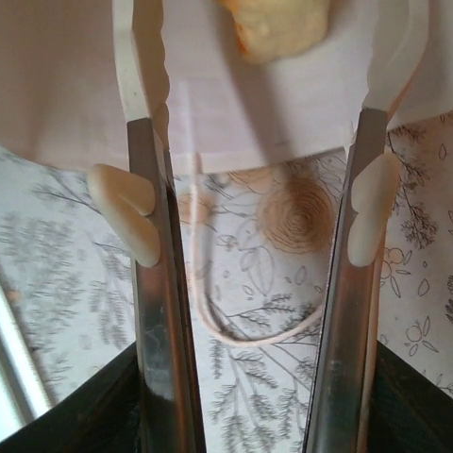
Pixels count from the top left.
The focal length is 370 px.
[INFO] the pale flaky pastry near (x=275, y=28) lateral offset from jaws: Right: 1.1 cm
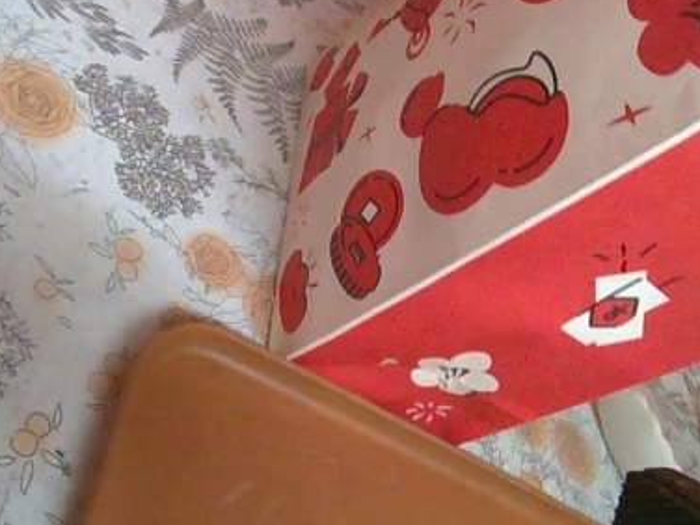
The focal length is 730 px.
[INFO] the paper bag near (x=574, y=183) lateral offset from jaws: Right: 8.6 cm
